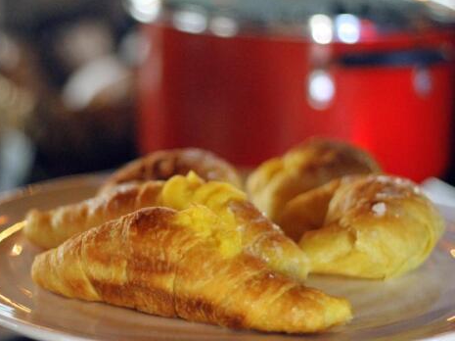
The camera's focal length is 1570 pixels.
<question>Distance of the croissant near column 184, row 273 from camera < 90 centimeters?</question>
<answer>yes</answer>
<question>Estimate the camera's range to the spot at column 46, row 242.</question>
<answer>about 70.3 centimeters</answer>
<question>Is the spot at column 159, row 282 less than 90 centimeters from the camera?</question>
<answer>yes</answer>
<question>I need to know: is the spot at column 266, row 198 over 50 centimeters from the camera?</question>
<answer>yes</answer>
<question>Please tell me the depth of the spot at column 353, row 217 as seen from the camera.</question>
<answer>about 68.8 centimeters</answer>
